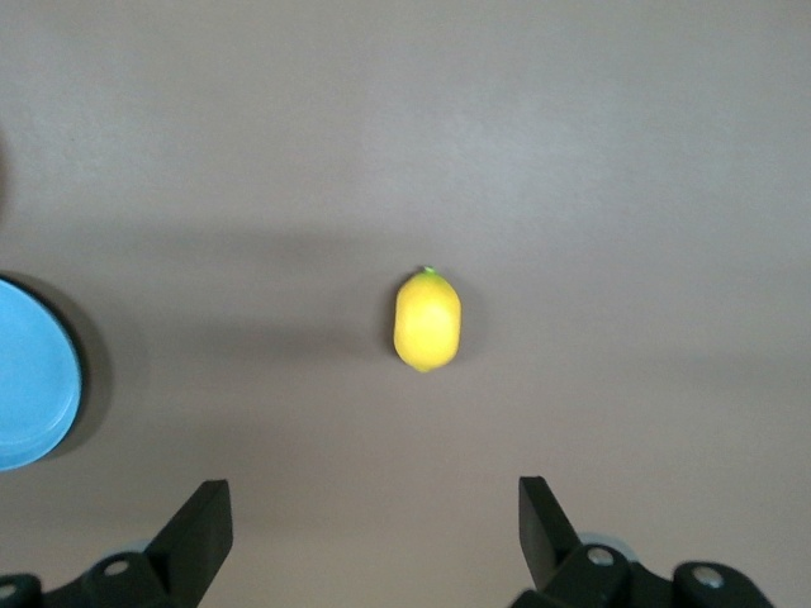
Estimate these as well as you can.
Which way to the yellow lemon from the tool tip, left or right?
right
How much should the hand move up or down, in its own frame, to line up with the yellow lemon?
up by 3.1cm
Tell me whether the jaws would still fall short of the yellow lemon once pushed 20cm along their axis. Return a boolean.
true
